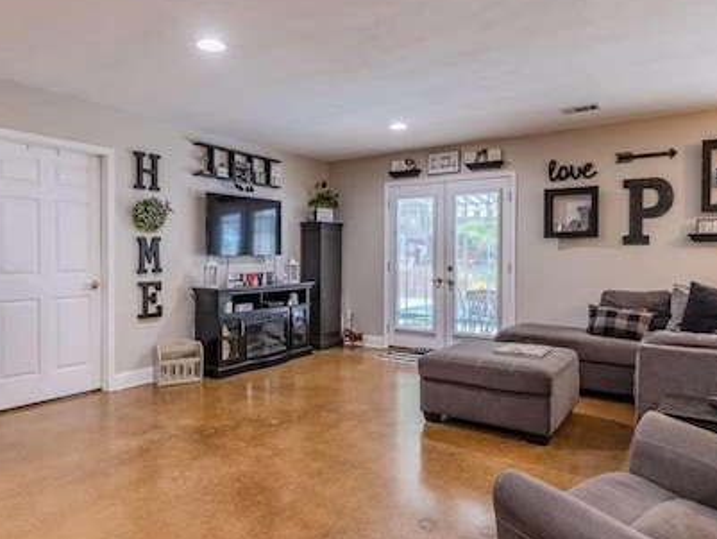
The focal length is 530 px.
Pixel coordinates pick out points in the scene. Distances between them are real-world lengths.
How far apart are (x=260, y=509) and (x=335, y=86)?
291 cm

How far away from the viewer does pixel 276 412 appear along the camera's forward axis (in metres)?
3.83

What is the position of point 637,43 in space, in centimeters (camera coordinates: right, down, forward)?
(167, -136, 321)

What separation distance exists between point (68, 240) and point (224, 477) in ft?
8.44

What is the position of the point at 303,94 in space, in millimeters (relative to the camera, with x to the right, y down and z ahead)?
(-439, -1368, 4082)

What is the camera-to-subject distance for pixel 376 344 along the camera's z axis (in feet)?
21.7

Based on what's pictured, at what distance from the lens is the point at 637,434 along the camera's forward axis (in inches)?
69.7

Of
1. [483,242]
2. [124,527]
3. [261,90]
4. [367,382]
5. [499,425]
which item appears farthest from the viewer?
[483,242]

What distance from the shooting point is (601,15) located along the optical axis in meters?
2.83

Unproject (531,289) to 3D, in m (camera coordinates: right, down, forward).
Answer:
(1.81, 0.20, 5.57)

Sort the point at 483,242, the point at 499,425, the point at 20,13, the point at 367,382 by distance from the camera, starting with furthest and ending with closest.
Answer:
the point at 483,242 > the point at 367,382 > the point at 499,425 > the point at 20,13

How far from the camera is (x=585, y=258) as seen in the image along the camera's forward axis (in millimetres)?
5278

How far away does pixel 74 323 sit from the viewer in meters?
4.26

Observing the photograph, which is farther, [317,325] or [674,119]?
[317,325]

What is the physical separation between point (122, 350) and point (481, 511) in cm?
340

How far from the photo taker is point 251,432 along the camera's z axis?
11.2 ft

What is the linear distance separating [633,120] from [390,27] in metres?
3.18

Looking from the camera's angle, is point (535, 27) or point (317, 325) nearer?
point (535, 27)

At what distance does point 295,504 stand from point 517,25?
2755 mm

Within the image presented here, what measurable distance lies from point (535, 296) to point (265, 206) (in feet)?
9.98

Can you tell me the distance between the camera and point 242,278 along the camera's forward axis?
221 inches

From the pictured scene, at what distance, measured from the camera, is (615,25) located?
2966 mm
